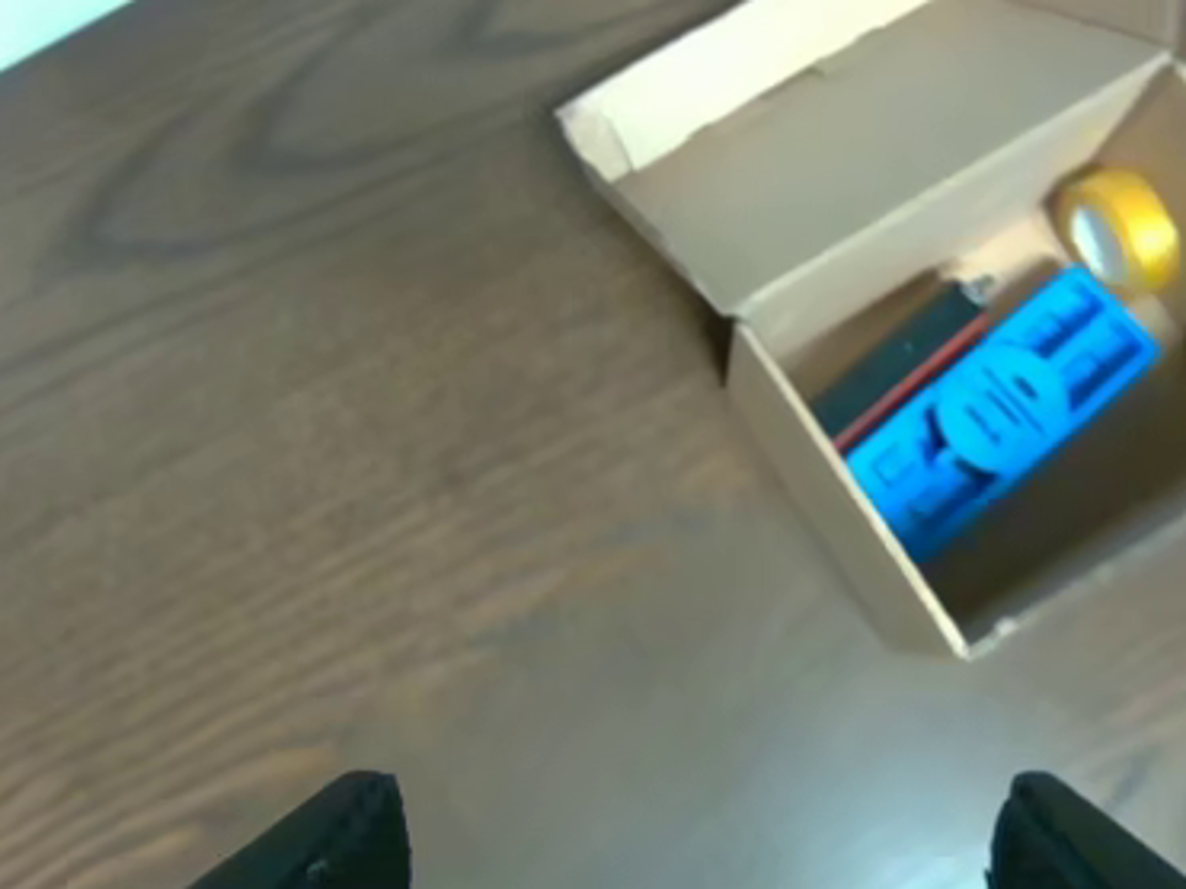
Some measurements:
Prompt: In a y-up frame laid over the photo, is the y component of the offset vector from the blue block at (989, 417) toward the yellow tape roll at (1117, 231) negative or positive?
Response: positive

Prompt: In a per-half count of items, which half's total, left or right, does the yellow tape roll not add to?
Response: left

